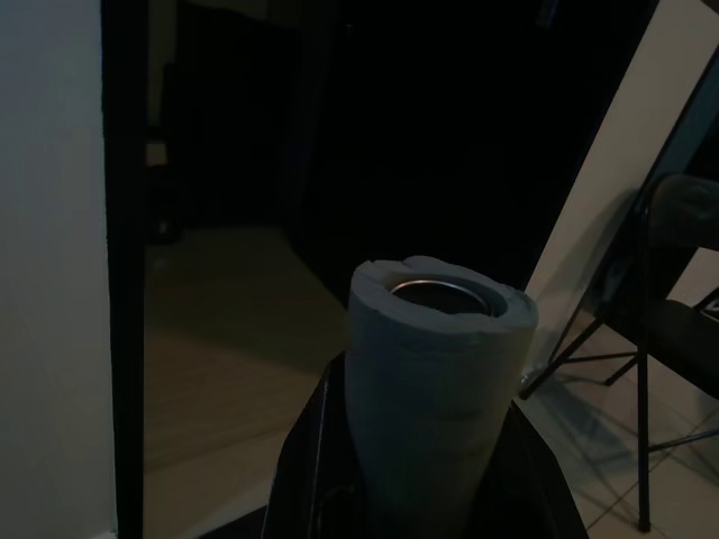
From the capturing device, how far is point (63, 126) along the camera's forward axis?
0.358 metres

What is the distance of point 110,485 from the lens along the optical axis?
57.8 cm

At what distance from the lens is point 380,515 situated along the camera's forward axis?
0.213 ft

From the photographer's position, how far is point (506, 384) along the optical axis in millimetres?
62

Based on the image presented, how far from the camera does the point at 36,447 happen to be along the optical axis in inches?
19.28

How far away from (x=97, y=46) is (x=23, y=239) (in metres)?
0.174

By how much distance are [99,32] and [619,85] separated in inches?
31.51

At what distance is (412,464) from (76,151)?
16.21 inches

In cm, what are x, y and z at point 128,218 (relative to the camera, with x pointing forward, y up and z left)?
(42.2, 4.3, 21.6)

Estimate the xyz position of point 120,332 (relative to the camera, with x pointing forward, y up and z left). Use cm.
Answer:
(47.6, -7.3, 25.2)

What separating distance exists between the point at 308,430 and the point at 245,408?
0.970 meters

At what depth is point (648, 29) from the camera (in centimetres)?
75.7

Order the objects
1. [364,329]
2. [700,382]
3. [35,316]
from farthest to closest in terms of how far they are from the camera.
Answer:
[700,382] → [35,316] → [364,329]

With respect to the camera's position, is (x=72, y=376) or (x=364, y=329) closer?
(x=364, y=329)

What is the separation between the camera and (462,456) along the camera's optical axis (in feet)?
0.200

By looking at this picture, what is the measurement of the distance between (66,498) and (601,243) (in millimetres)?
1123

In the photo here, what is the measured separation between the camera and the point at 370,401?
6.2 cm

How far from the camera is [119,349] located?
484 millimetres

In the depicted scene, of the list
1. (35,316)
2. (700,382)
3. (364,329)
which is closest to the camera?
(364,329)

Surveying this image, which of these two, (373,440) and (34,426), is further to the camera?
(34,426)

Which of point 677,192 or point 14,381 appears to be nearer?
point 14,381

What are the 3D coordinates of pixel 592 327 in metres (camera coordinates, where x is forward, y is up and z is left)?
(1.056, -0.148, -0.550)

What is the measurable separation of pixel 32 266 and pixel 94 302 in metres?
0.067
